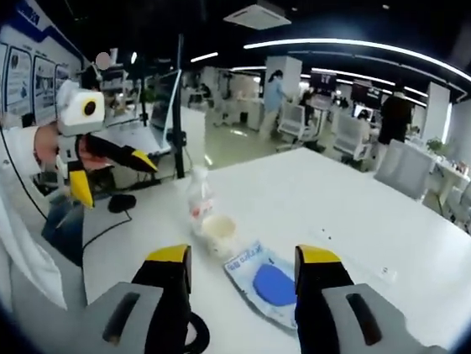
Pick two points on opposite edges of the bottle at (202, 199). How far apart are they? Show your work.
Real span ≈ 5.5 cm
Endpoints: (188, 202), (213, 198)
Apparent span = √((213 - 188)² + (202 - 198)²) = 25 px
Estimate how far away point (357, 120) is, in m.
2.12
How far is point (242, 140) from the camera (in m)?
3.67
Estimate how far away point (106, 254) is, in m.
0.30
